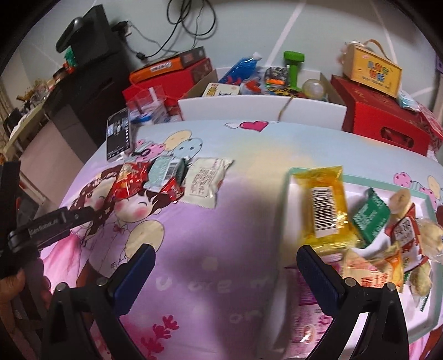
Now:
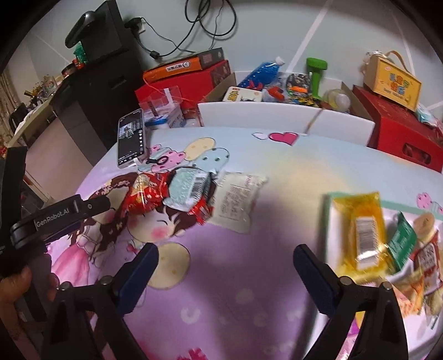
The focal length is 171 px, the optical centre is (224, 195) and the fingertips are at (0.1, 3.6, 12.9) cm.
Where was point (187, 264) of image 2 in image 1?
[161, 237]
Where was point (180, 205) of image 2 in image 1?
[156, 187]
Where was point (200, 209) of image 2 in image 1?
[172, 188]
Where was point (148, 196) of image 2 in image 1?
[130, 181]
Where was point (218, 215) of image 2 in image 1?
[188, 193]
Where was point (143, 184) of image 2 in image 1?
[127, 171]
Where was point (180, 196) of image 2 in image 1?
[157, 180]
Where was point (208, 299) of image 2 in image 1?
[178, 268]
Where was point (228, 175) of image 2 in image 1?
[198, 160]
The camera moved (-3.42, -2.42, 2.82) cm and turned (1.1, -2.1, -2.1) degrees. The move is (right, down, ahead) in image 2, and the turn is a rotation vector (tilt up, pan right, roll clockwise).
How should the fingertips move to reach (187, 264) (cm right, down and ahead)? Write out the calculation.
Same point in image 1: (161, 237)
Lens distortion: too large to triangulate
Depth ≈ 18.8 cm
Right of the camera ≈ -4.4 cm
Down from the camera ≈ 8.1 cm
From the fingertips = (right, down, depth) - fingertips = (-4.4, 8.1, 18.8) - (0.1, 3.6, 12.9) = (-4.5, 4.5, 5.9) cm
Is that point where the fingertips would close? no
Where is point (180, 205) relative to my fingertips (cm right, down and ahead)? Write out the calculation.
Same point in image 1: (156, 187)
Lens distortion: too large to triangulate
Depth ≈ 22.3 cm
Right of the camera ≈ -5.9 cm
Down from the camera ≈ 1.4 cm
From the fingertips = (right, down, depth) - fingertips = (-5.9, 1.4, 22.3) - (0.1, 3.6, 12.9) = (-6.0, -2.2, 9.4) cm
Is that point where the fingertips would close? no
